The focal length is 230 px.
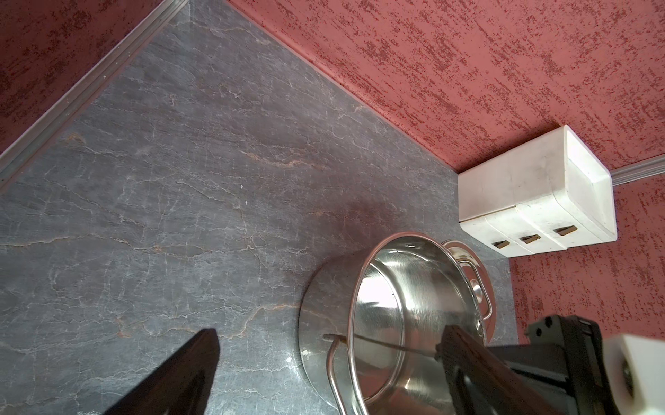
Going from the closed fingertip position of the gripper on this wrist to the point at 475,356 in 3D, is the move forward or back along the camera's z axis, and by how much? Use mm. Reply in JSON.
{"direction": "back", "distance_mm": 20}

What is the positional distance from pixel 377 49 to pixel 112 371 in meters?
0.712

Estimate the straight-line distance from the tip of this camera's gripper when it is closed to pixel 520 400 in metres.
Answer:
0.060

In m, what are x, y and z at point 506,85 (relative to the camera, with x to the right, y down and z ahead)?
(0.423, -0.272, 0.560)

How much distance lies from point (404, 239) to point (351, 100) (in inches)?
16.53

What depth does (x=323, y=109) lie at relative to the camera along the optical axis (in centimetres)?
57.0

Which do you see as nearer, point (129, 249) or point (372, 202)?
point (129, 249)

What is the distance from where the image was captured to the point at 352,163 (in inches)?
22.29

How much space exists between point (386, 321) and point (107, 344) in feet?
1.432

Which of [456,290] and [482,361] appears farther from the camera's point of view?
[456,290]

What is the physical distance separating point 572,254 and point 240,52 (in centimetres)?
106.2

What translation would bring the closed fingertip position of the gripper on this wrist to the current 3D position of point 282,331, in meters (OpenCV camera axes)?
(-0.077, 0.140, 0.283)

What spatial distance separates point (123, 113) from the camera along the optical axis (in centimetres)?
35.7

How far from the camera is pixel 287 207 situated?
44.7cm

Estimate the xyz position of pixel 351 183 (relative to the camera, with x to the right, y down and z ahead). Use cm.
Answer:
(5.0, -4.8, 54.5)

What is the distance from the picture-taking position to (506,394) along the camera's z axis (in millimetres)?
62

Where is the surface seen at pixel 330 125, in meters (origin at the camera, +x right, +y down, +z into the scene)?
(0.003, -0.184, 0.569)

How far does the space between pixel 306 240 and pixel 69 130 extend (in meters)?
0.374

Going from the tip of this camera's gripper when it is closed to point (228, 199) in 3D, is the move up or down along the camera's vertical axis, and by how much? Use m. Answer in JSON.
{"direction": "up", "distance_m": 0.060}

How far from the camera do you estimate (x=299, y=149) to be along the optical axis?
0.501 meters

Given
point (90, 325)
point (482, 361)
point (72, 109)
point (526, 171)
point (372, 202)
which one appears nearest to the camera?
point (482, 361)

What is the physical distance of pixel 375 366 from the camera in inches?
17.35

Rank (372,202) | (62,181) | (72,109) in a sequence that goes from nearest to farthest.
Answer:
(62,181) → (72,109) → (372,202)

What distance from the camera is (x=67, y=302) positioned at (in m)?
0.273

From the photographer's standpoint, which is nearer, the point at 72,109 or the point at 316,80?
the point at 72,109

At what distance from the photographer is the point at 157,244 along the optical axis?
0.331 metres

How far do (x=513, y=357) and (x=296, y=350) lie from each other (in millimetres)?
306
